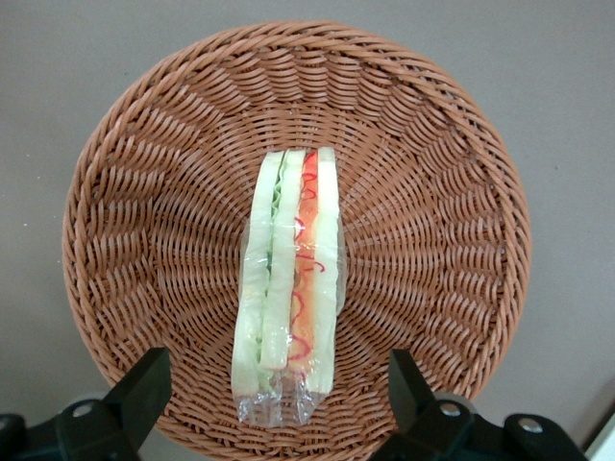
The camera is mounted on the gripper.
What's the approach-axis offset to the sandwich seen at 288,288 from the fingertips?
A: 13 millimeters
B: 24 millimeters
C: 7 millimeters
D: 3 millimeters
B
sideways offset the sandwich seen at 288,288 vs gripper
2 millimeters right
